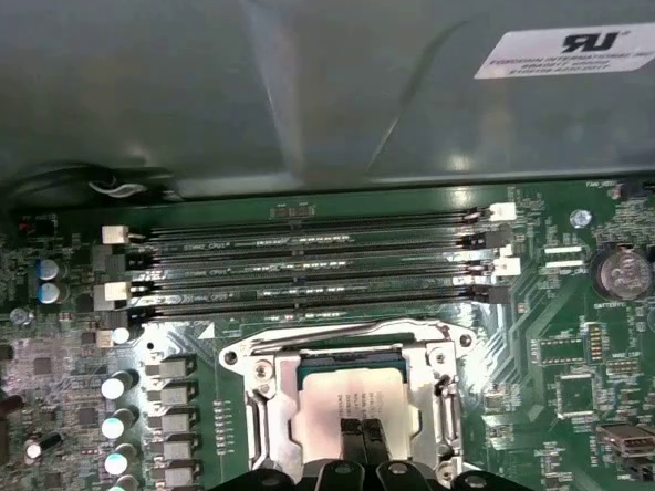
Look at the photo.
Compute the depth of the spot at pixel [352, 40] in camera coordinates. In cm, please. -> 6.7
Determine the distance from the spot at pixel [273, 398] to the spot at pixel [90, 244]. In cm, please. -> 9.5
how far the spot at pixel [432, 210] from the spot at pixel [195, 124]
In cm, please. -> 10.4
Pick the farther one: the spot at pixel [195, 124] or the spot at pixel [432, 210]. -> spot at pixel [432, 210]
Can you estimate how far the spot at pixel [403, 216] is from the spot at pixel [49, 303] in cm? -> 14.5
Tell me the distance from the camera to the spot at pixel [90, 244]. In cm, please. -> 17.4
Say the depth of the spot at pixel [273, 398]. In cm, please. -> 16.7
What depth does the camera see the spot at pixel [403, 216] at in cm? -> 17.6
